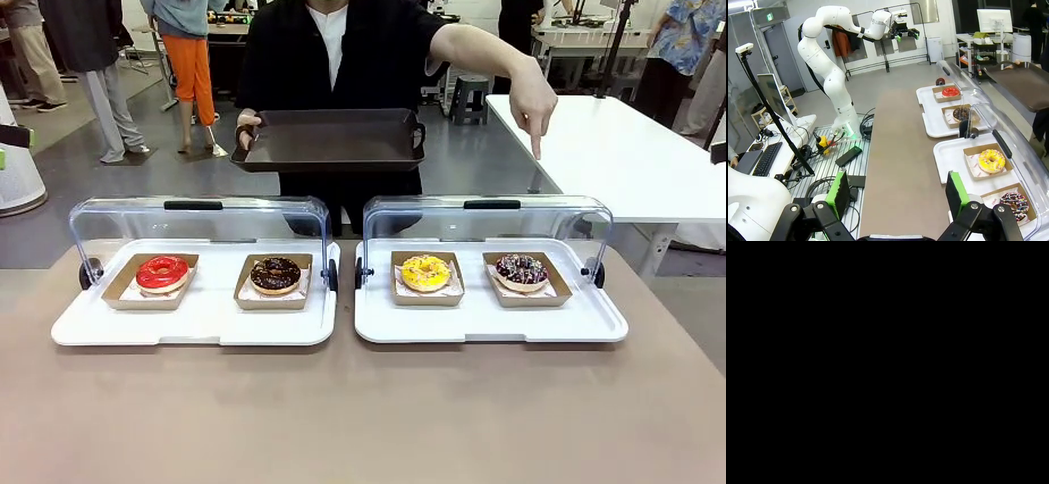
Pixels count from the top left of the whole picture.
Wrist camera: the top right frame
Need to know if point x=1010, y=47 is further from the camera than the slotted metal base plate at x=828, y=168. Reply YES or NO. YES.
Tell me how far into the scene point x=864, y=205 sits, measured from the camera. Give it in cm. 53.4 cm.
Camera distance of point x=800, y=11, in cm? 328.2 cm.
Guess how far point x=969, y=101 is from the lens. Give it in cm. 60.6 cm.
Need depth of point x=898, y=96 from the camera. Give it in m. 1.085 m.
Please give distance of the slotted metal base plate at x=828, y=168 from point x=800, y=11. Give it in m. 4.093 m.
